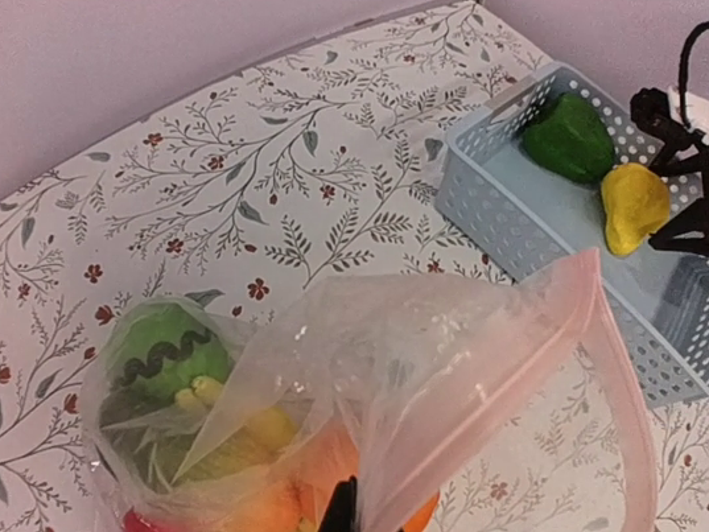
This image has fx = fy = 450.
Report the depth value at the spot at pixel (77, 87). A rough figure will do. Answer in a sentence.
Its depth is about 345 millimeters.
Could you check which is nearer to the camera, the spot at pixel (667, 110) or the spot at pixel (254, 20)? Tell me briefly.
Closer: the spot at pixel (667, 110)
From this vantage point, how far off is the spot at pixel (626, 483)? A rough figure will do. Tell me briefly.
About 288 millimeters.
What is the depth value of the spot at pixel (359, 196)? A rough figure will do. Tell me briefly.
Maybe 389 millimeters.
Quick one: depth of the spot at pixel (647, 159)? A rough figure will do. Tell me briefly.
368 millimeters or so.
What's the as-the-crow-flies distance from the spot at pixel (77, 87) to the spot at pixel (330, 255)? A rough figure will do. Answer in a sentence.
I'd say 288 millimeters.
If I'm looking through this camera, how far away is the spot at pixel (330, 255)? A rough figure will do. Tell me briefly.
Roughly 359 millimeters.
